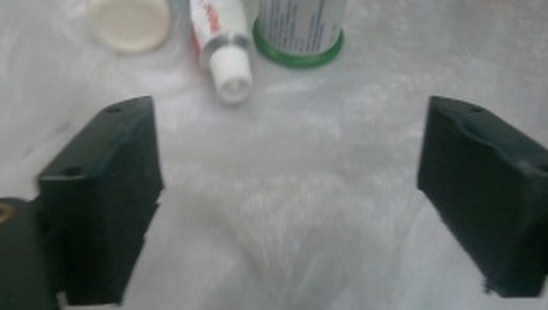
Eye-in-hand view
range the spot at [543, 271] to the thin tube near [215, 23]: 137 millimeters
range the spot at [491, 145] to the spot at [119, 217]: 67 millimeters
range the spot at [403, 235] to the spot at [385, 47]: 87 millimeters
